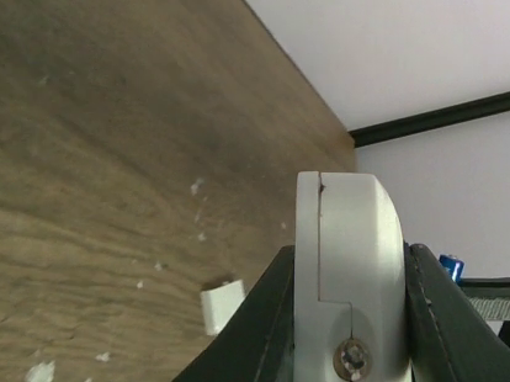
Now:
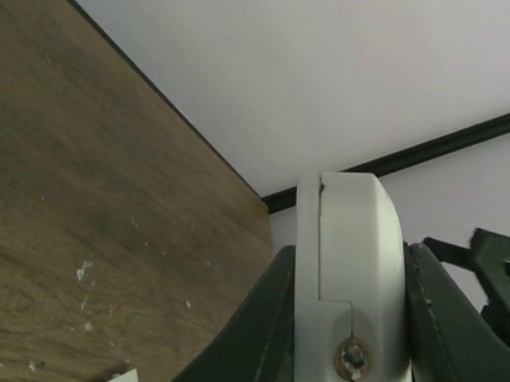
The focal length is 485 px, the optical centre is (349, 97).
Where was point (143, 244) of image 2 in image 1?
[246, 166]
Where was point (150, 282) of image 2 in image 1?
[252, 203]
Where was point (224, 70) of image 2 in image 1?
[324, 2]
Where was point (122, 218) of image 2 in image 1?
[229, 141]
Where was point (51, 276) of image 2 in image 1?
[171, 188]
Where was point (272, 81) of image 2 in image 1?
[370, 16]
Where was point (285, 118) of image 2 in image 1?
[378, 55]
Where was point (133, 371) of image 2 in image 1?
[239, 281]
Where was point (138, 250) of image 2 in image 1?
[242, 172]
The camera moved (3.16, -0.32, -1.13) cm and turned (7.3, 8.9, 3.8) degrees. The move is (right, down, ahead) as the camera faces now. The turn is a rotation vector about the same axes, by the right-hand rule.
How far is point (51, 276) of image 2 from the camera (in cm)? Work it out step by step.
Same point in image 1: (171, 188)
Lens distortion: too large to triangulate
Depth by eye ≈ 37.6 cm
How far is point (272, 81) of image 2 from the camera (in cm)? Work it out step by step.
Same point in image 1: (370, 16)
Lens distortion: small
Corrected for the turn = (370, 16) rotated by (-7.3, -8.9, -3.8) degrees = (291, 80)
Disparity in x = 291 − 272 = 19 px
Pixels from centre = 291 − 349 = -58 px
Depth = (focal length × move right − pixels from centre × move ahead) ÷ disparity = (485 × 3.16 − (-58) × (-1.13)) ÷ 19 = (1532.6 − 65.54) ÷ 19 = 1467.06 ÷ 19 = 77.2 cm
